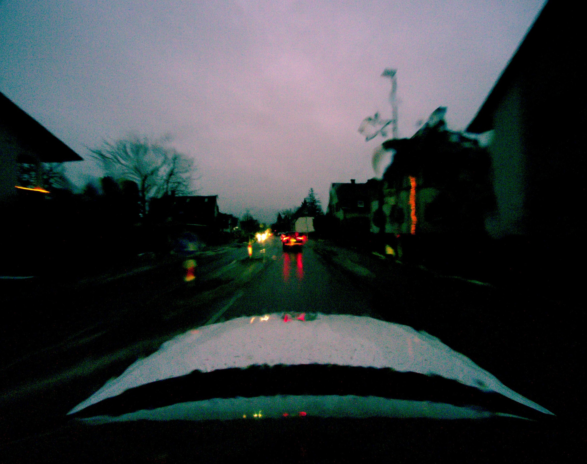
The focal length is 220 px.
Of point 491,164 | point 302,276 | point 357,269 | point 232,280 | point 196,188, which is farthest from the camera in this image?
point 196,188

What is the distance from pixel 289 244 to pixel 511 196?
13.9m

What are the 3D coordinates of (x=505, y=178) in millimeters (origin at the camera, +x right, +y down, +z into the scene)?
(9135, -2245, 9654)

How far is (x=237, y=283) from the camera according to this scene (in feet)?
20.6

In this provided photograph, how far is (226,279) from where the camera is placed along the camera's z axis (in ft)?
21.7

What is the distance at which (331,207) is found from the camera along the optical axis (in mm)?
43423

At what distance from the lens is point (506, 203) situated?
9.58 meters

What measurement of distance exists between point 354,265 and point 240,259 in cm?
597

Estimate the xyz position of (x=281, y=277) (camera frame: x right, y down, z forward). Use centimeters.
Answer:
(-54, 159, 750)

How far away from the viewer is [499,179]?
9.90 metres

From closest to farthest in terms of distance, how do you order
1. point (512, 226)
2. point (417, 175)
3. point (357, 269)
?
point (357, 269) → point (512, 226) → point (417, 175)

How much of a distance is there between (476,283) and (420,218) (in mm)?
12906

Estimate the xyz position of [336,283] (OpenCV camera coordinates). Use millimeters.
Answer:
(1186, 1567, 6648)

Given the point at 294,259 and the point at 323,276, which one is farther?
the point at 294,259

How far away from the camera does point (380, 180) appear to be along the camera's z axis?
73.7ft

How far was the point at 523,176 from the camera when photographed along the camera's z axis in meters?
8.94

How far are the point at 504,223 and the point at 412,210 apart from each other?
7336mm

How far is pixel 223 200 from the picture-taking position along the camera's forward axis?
5.70m

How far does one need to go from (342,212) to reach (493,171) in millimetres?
27209

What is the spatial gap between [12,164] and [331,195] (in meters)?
37.9

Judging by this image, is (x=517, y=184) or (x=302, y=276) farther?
(x=517, y=184)

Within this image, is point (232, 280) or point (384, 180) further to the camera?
point (384, 180)

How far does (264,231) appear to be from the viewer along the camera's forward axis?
12.1 m
